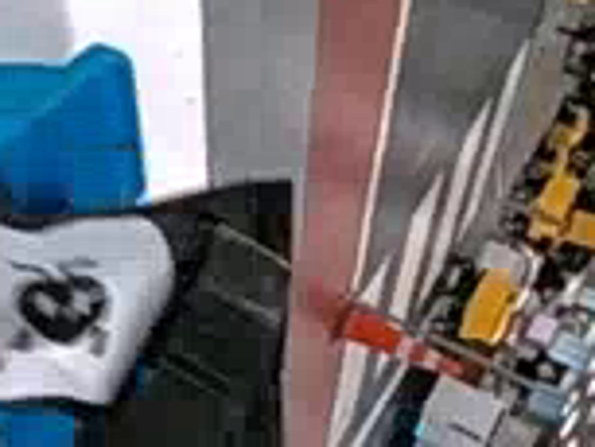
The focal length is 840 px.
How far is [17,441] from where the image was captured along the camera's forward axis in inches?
22.87

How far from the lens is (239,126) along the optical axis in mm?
2750

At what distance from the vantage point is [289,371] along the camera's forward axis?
474.9cm

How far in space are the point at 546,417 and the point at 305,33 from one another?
24.769ft

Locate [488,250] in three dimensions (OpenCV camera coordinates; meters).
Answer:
(1.975, 0.297, 9.439)

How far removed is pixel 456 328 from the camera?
9.111 meters

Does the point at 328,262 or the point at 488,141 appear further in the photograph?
the point at 488,141

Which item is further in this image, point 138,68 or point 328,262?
point 328,262

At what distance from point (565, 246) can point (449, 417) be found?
9.752 feet

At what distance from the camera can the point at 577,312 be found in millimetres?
10523

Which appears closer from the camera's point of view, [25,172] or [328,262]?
[25,172]

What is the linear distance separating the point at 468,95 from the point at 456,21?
124.9 cm

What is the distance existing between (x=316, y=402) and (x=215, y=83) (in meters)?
3.729

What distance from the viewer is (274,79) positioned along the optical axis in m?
2.833

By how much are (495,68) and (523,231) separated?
3.996 meters

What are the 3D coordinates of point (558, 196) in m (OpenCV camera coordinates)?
(2.927, -0.307, 10.321)

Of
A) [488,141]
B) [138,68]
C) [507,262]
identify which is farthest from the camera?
[507,262]

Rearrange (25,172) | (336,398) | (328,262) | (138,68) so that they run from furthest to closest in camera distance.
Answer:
(336,398), (328,262), (138,68), (25,172)

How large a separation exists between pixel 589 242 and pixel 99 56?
1057.1cm

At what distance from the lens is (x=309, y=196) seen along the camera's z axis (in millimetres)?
3721

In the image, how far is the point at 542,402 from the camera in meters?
9.518

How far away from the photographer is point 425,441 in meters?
8.734

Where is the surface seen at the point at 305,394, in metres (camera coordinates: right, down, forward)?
(0.031, 1.078, 5.356)
